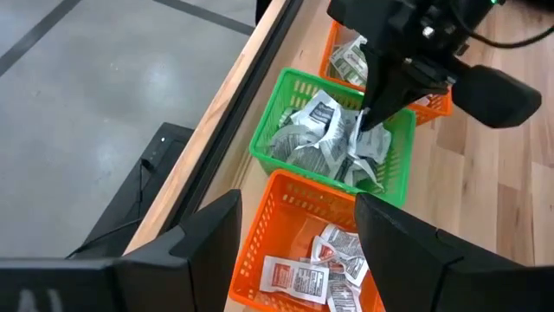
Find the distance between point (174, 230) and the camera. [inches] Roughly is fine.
3 in
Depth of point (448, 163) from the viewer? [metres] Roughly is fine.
0.35 m
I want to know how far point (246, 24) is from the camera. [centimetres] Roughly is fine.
151 cm
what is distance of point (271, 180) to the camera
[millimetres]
248 mm
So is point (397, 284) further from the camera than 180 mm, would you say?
no
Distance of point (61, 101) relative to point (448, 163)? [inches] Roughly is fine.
59 in
